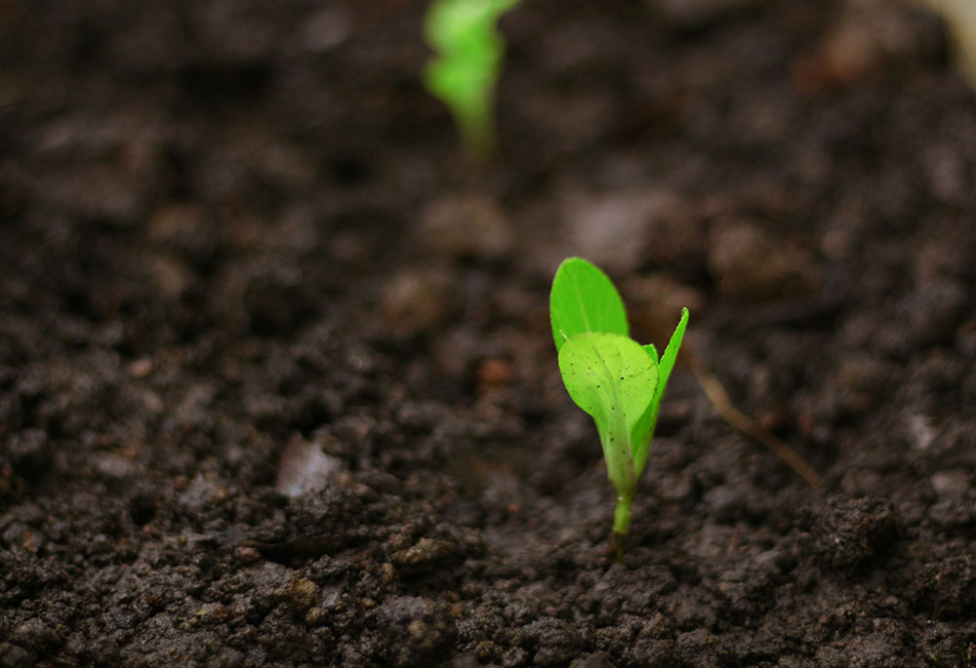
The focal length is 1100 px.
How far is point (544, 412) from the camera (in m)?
0.198
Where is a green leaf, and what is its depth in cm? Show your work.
Location: (654, 406)
Edges: (636, 472), (685, 308)
Size in pixels = √((685 - 636)² + (472 - 308)²) = 171 px
True size ≈ 2.4 cm
Depth = focal length × true size / size in pixels = 1100 × 2.4 / 171 = 15.4 cm
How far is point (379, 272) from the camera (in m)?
0.227
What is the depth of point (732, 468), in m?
0.179
